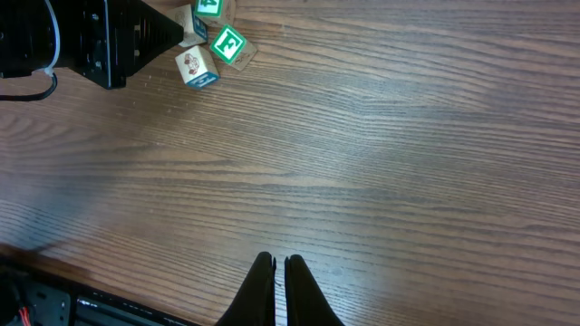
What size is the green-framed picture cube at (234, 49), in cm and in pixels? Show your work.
Real size ≈ 4.0 cm
Edge pixels: (217, 35), (248, 61)
Size in the image = √((248 − 217)² + (61 − 35)²) = 40 px
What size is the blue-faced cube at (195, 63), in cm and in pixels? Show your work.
Real size ≈ 4.0 cm
Edge pixels: (189, 49), (205, 86)
Size in the image = √((205 − 189)² + (86 − 49)²) = 40 px
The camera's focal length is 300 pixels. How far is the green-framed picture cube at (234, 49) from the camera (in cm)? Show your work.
Distance = focal length × real size / size in the image = 300 × 4.0 / 40 = 30.0 cm
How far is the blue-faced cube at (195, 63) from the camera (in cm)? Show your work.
Distance = focal length × real size / size in the image = 300 × 4.0 / 40 = 30.0 cm
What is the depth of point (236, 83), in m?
0.325
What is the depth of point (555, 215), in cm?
25.9
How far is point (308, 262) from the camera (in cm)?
31.6
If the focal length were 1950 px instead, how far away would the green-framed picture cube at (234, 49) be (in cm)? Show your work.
Distance = focal length × real size / size in the image = 1950 × 4.0 / 40 = 195.0 cm
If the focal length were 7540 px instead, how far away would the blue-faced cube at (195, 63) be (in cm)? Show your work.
Distance = focal length × real size / size in the image = 7540 × 4.0 / 40 = 754.0 cm
